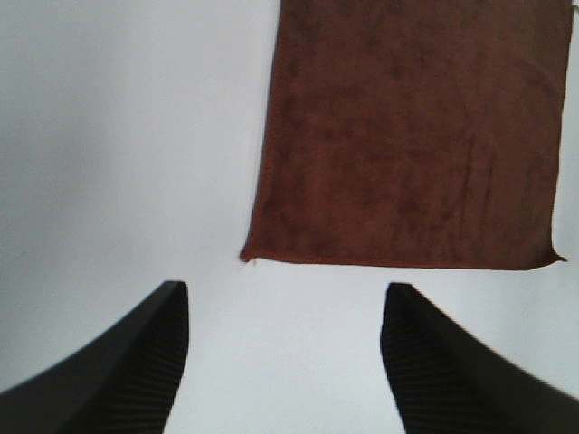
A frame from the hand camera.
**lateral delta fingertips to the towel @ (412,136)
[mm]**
right by 91 mm

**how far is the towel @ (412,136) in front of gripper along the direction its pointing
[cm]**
20.8 cm

